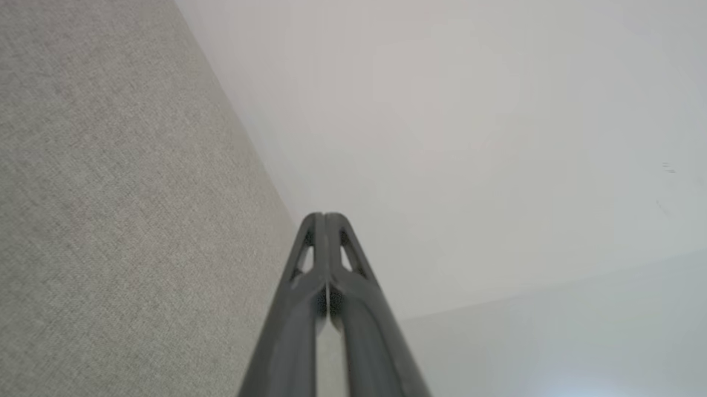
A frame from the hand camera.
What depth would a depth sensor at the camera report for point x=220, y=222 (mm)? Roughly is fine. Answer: 309 mm
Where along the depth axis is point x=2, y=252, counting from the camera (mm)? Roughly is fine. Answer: 146 mm
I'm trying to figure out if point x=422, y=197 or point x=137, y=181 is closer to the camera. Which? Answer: Point x=137, y=181
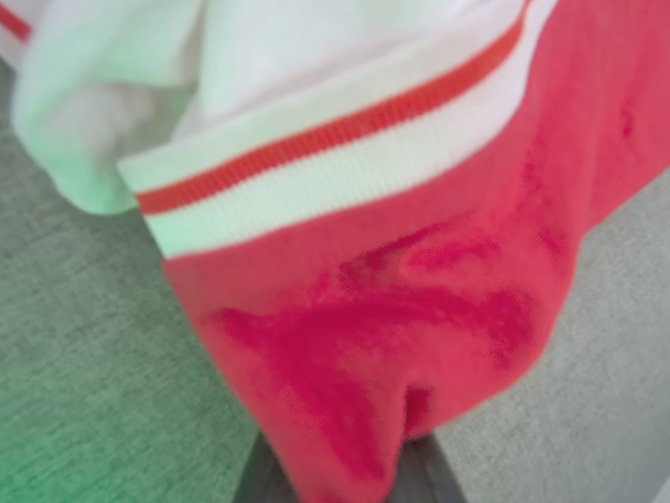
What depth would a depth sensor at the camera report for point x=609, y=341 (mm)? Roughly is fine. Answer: 155 mm
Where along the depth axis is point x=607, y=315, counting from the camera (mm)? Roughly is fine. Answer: 152 mm
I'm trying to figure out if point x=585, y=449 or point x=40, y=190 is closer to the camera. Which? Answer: Point x=40, y=190
